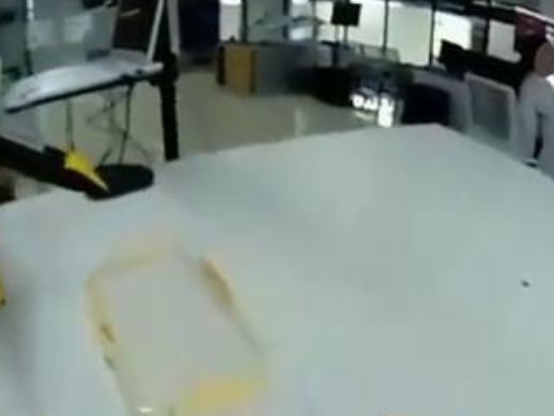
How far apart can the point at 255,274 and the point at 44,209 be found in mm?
312

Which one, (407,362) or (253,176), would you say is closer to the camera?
(407,362)

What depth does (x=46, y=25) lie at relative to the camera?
379.5cm

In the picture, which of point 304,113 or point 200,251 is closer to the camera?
point 200,251

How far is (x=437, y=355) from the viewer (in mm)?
266

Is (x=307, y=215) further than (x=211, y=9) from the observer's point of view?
No

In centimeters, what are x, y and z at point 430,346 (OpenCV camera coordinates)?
(13.1, 10.9, 27.4)

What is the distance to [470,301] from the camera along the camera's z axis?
332 millimetres

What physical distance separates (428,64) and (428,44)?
30.7cm

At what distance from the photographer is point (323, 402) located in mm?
223

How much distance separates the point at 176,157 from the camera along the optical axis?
0.850 metres

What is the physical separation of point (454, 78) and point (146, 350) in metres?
4.226

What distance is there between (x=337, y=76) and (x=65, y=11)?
12.072ft

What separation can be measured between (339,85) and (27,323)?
185.07 inches

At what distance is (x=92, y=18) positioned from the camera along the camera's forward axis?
13.136ft

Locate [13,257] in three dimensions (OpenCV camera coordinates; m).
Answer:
(-0.289, 0.048, 0.331)

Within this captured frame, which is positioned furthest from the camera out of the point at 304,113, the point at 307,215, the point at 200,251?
the point at 304,113

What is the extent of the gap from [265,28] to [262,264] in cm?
536.6

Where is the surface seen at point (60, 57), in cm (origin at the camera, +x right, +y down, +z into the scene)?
(-271.0, -208.8, 396.8)

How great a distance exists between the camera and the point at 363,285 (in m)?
0.341

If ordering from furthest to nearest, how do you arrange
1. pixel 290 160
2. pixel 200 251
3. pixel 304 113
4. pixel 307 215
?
pixel 304 113, pixel 290 160, pixel 307 215, pixel 200 251

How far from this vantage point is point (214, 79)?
16.249 ft

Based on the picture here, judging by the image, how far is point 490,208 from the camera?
0.550m
